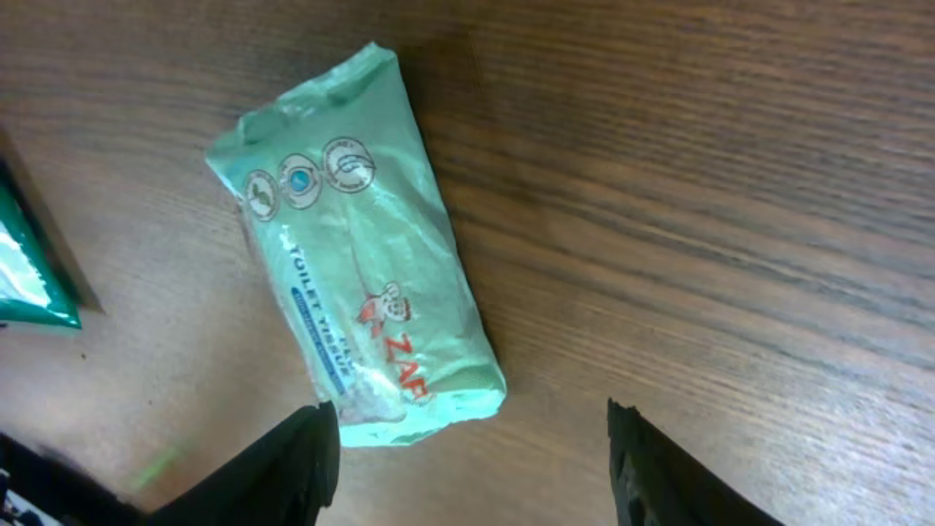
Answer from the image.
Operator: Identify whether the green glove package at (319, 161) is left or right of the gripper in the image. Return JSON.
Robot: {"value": "left"}
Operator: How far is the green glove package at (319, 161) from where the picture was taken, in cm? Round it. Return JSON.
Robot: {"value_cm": 12}
